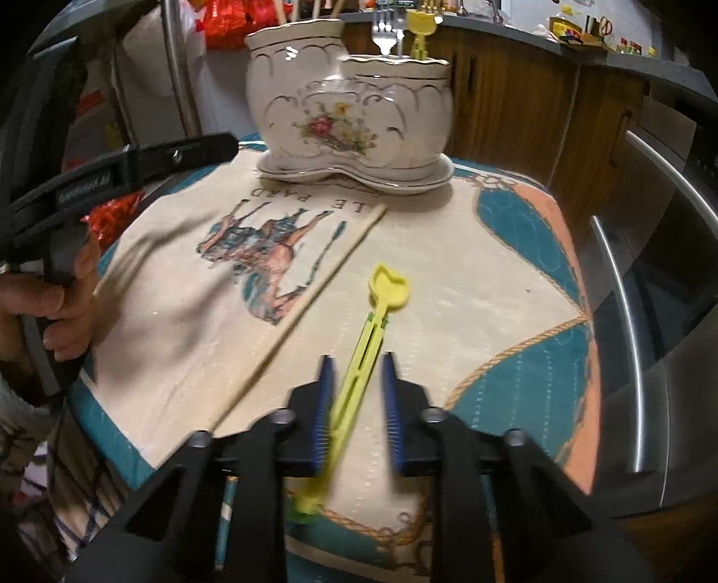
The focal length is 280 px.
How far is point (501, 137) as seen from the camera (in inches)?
31.45

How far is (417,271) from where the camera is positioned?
16.9 centimetres

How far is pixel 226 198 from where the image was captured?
234 millimetres

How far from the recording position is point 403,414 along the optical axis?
84 mm

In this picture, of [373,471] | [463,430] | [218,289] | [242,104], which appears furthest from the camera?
[242,104]

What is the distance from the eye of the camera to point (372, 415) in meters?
0.114

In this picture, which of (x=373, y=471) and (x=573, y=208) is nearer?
(x=373, y=471)

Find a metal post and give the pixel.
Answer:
[177, 67]

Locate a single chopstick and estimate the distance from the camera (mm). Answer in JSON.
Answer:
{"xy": [310, 295], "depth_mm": 159}

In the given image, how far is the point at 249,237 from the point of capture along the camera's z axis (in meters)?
0.192

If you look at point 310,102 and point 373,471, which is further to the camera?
point 310,102

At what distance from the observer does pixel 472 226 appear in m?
0.197

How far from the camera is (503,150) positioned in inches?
32.83

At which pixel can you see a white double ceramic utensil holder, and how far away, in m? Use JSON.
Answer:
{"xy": [354, 107], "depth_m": 0.160}

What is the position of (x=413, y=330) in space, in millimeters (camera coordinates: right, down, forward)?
(28, 18, 142)

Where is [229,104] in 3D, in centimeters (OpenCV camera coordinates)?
(-50.7, -74.4, 79.3)

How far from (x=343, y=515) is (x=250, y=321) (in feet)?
0.364

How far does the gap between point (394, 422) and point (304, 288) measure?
10.2 cm

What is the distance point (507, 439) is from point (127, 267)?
283mm

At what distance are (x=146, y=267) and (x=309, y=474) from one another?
0.211 m
